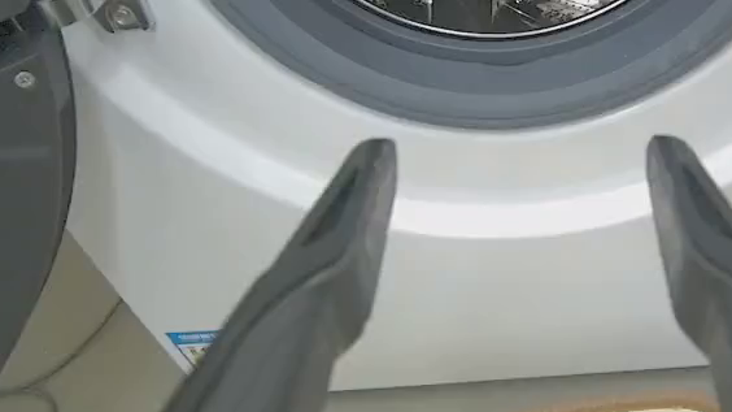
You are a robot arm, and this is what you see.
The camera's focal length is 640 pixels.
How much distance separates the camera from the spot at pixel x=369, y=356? 0.565 meters
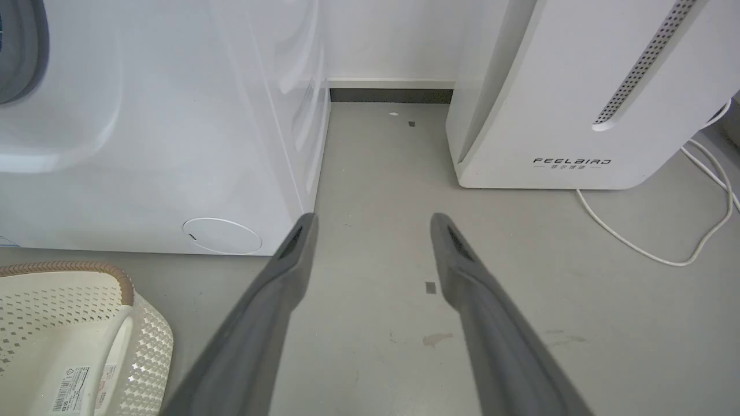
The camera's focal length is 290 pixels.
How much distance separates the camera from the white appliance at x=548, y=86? 0.391 meters
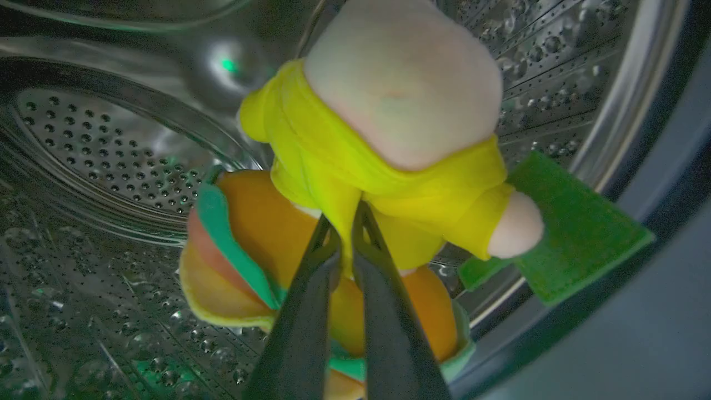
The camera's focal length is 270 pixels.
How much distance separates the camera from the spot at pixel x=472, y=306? 0.179 meters
